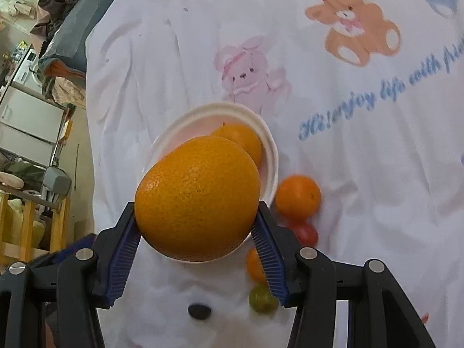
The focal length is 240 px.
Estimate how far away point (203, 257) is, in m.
0.102
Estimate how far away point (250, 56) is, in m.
0.318
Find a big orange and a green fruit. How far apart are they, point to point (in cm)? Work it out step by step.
Big orange: pixel (196, 204), depth: about 9.6 cm
Green fruit: pixel (261, 300), depth: about 18.1 cm
Gap across the image: about 13.0 cm
Depth gap = 18.1 - 9.6 = 8.5 cm
Distance = sqrt(gap across the image^2 + depth gap^2) = sqrt(13.0^2 + 8.5^2) = 15.5 cm
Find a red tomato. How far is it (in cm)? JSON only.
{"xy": [305, 230], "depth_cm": 18.6}
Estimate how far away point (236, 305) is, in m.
0.208
